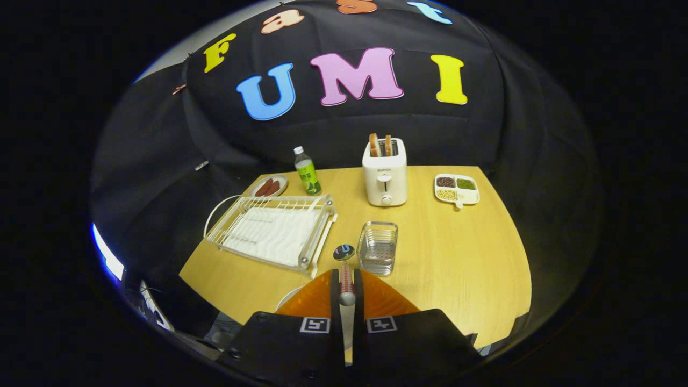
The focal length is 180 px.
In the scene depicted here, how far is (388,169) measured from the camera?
1.514 feet

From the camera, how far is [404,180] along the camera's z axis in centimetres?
48.7

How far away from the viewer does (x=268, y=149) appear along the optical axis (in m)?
0.876

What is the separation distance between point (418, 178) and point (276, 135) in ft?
2.415

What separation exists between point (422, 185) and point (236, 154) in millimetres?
1069

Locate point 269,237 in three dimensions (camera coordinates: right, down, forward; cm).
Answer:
(-26.2, 14.2, 53.2)

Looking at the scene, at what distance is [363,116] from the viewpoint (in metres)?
0.696

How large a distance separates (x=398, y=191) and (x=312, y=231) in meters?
0.277

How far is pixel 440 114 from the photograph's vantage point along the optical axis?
627 mm

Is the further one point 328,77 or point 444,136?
point 444,136

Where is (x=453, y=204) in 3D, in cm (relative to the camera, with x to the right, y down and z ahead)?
(33.7, 1.4, 49.6)

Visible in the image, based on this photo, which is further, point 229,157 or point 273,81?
point 229,157

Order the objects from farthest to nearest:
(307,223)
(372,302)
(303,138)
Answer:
(303,138)
(307,223)
(372,302)

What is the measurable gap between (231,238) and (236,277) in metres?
0.207

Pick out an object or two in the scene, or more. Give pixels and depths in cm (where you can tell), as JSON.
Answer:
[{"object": "white plate", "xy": [286, 298]}, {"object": "green bottle", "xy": [307, 172], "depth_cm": 59.9}, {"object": "white toaster", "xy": [385, 174], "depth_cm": 47.4}, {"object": "divided snack dish", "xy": [457, 189], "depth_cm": 51.9}, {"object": "spoon", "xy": [344, 257]}, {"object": "wooden table", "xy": [457, 258], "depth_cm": 35.5}]

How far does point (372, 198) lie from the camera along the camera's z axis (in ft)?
1.792

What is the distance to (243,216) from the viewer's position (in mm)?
660

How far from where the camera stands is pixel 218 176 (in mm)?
956
